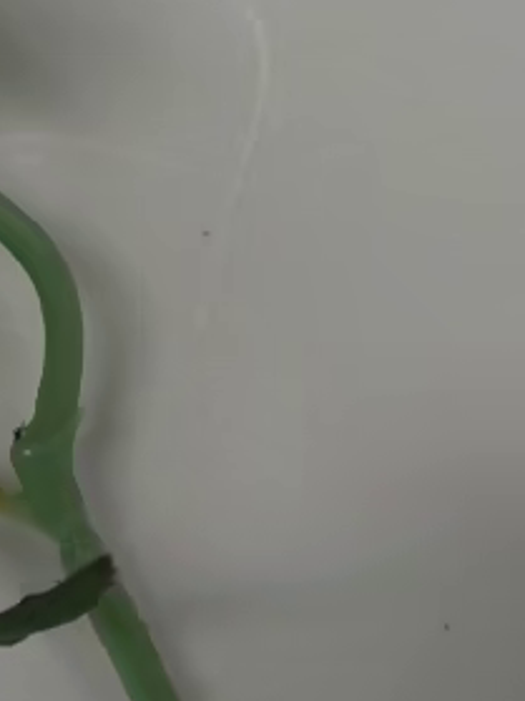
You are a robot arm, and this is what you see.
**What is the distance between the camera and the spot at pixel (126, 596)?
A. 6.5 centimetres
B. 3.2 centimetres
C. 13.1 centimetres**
C.

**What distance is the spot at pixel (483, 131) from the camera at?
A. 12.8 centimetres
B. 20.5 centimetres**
A.

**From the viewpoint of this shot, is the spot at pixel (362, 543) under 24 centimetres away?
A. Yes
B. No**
A.

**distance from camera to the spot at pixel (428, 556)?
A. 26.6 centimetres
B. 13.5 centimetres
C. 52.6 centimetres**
B.

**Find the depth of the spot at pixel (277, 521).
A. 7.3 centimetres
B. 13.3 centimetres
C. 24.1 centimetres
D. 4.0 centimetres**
B.

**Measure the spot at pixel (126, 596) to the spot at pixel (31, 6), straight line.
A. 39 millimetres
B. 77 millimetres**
B.

